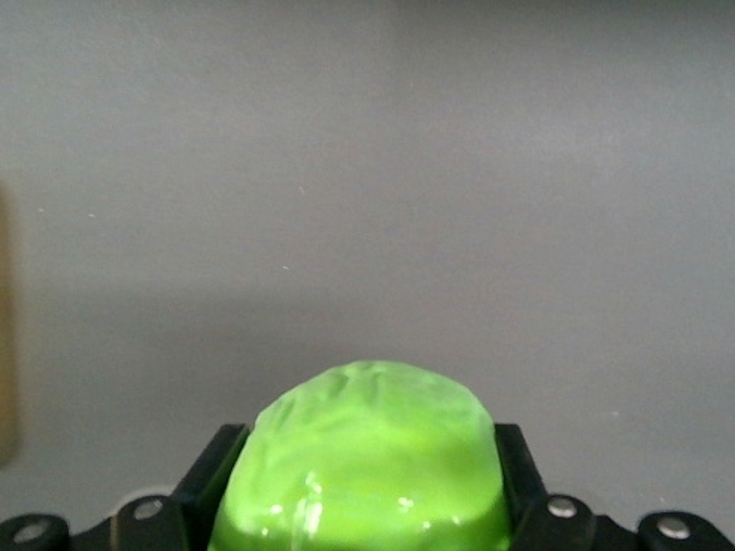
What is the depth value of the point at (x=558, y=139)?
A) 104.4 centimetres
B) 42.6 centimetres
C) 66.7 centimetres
B
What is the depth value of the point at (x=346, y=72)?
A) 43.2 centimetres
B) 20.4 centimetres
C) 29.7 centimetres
A
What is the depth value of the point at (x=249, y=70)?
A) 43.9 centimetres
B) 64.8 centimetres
A
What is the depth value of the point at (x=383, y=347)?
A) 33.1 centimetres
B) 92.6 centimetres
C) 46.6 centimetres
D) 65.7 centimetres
C
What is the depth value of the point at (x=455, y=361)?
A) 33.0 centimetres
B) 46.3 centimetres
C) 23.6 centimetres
B
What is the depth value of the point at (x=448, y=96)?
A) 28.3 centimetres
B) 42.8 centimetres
B
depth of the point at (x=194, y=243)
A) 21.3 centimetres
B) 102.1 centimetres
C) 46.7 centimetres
C
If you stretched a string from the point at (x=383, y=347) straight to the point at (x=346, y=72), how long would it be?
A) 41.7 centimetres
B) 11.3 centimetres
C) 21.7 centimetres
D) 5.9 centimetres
C
